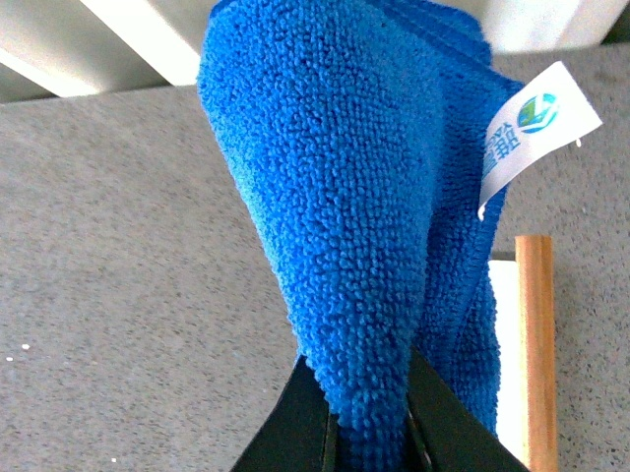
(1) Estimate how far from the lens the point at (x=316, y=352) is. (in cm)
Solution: 6.9 cm.
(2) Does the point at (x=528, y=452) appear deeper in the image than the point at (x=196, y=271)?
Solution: No.
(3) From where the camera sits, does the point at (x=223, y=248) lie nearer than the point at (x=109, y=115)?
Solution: Yes.
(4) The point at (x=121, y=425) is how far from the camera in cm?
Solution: 32.5 cm.
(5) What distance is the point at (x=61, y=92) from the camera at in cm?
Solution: 41.7 cm.
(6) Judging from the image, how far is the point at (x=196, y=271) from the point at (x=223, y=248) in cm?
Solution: 3.2 cm.
